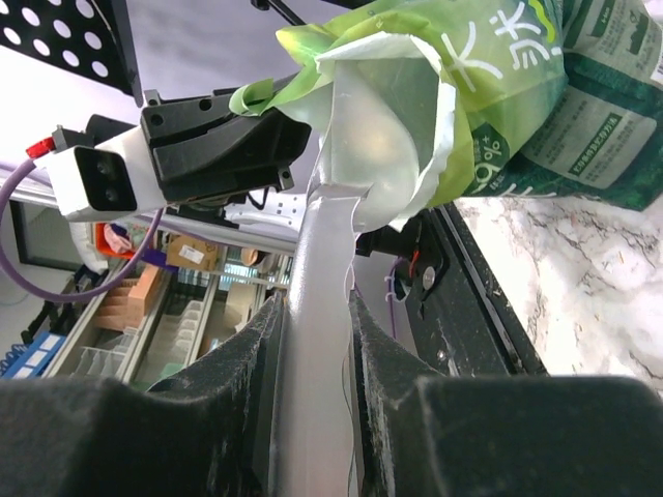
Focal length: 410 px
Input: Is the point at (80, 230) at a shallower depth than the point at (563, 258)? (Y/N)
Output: N.
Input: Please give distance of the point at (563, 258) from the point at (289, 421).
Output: 27.3 cm.
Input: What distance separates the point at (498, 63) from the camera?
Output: 18.6 cm.
